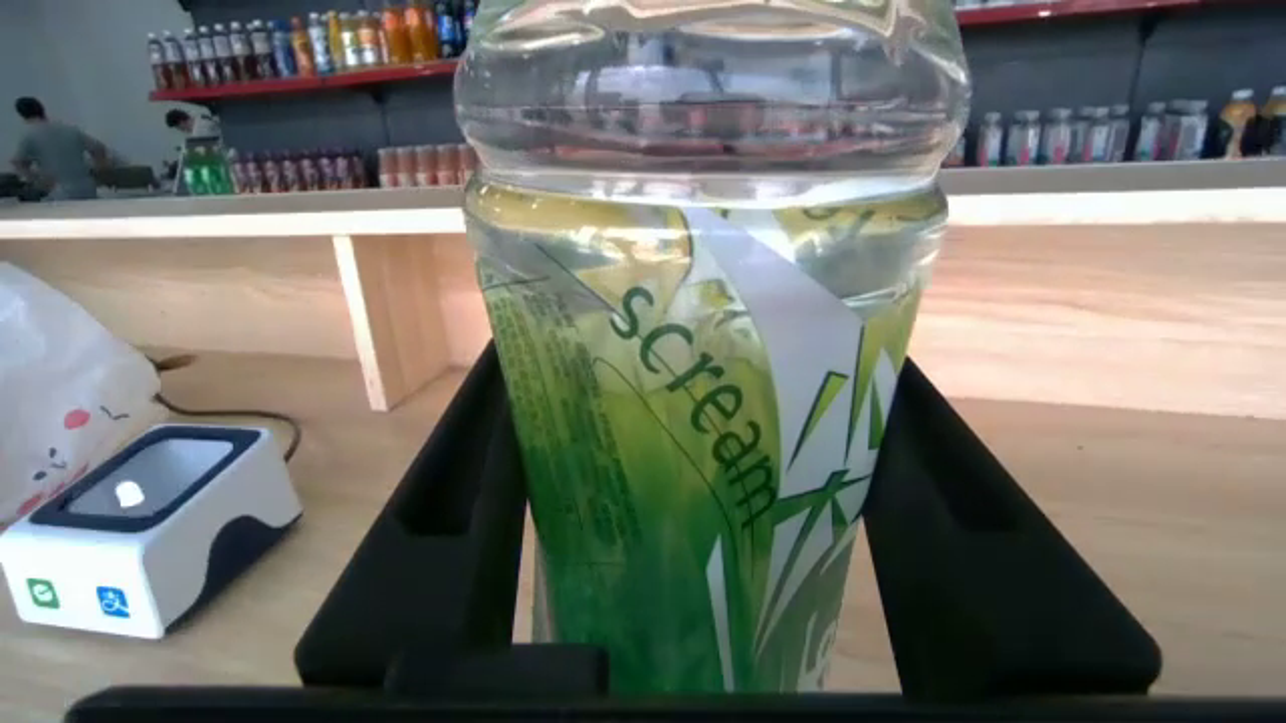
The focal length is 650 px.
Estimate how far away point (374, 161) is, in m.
2.33
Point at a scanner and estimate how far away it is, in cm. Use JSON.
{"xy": [141, 519], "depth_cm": 33.6}
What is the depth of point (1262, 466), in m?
0.42
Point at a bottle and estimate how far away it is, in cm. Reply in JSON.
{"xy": [704, 221], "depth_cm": 7.2}
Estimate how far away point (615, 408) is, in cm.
8.1
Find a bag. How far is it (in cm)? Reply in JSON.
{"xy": [61, 402], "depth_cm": 48.9}
